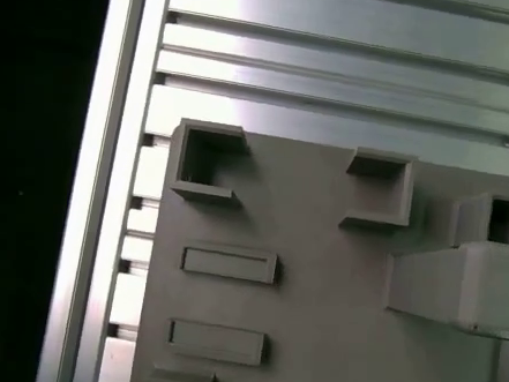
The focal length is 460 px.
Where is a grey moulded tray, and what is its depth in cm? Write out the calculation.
Pixel: (312, 285)
Edges: (146, 291), (493, 350)
Apparent size = sqrt((493 - 146)^2 + (350 - 291)^2) = 352 px
True size ≈ 21.3 cm
Distance = focal length * true size / apparent size = 460 * 21.3 / 352 = 27.8 cm
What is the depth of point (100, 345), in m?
0.28
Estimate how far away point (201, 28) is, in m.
0.29
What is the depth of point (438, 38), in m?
0.29
